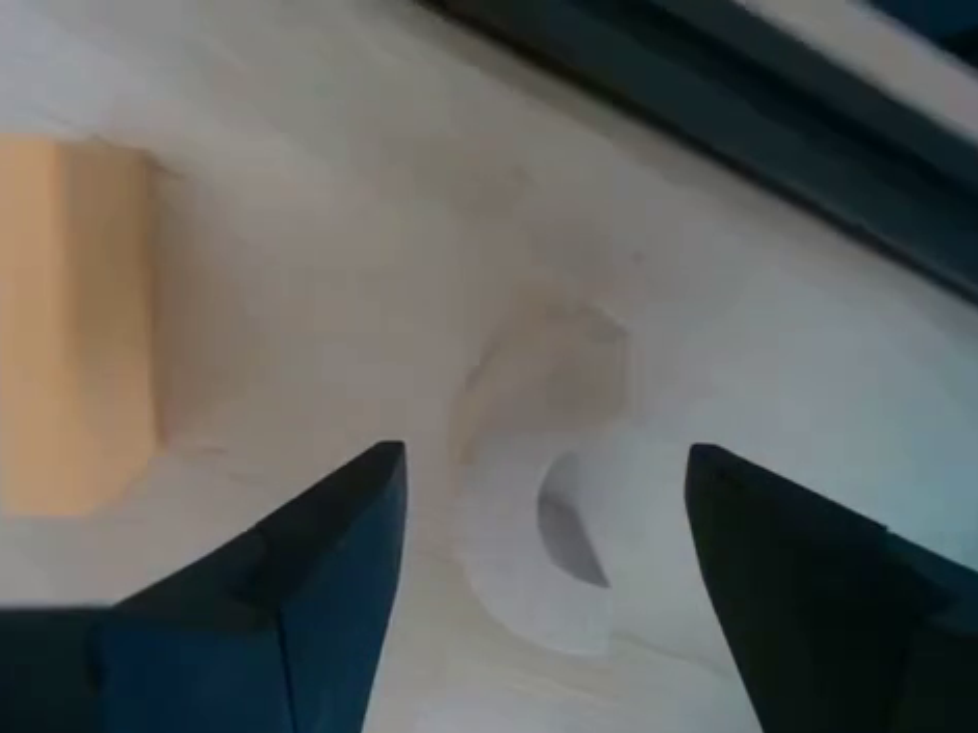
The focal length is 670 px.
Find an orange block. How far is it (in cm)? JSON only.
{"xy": [63, 322], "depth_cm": 10.0}
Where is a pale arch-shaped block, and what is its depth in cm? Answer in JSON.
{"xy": [555, 518], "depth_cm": 14.8}
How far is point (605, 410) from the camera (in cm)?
14.4
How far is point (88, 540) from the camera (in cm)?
14.4
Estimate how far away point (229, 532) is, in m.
0.146
